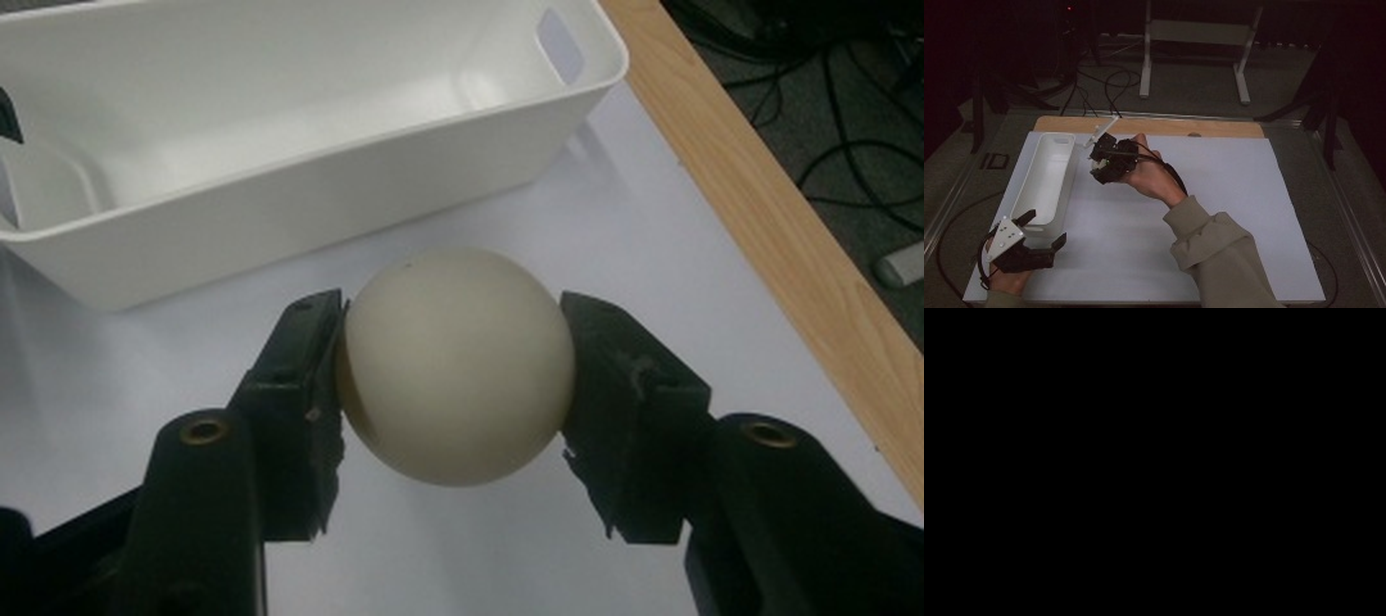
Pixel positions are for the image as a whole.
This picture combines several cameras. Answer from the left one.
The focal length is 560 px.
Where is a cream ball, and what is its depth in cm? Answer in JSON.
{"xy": [455, 368], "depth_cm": 8.3}
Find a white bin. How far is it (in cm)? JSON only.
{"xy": [276, 143], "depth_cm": 32.0}
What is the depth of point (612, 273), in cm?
32.6
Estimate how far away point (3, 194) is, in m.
0.242
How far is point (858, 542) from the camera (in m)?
0.052
